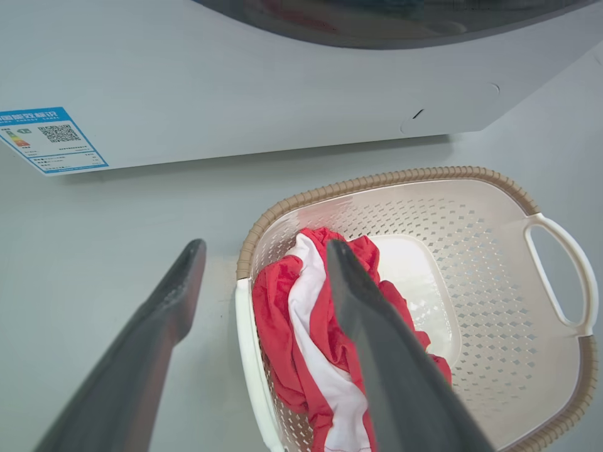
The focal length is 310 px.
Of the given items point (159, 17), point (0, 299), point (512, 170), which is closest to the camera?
point (159, 17)

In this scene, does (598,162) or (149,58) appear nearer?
(149,58)

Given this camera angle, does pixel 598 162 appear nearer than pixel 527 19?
No

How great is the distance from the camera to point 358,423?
250 mm

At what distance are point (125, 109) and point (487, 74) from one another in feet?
1.246

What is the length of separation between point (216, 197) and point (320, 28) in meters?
0.250

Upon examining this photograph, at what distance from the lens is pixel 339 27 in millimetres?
206

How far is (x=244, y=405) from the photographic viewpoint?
309 millimetres

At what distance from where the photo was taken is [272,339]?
26.5 centimetres

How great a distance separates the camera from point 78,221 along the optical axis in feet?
1.122

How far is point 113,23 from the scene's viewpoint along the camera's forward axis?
194 millimetres

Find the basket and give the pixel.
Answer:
(395,175)

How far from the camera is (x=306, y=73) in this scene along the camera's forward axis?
0.938ft

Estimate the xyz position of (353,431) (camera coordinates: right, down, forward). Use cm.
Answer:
(4.3, 16.8, 24.8)

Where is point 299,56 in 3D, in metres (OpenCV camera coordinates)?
(-0.002, -0.143, 0.266)

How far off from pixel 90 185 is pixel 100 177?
1.6 centimetres

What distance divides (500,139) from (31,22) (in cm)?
66.5

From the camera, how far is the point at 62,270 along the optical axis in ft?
1.038
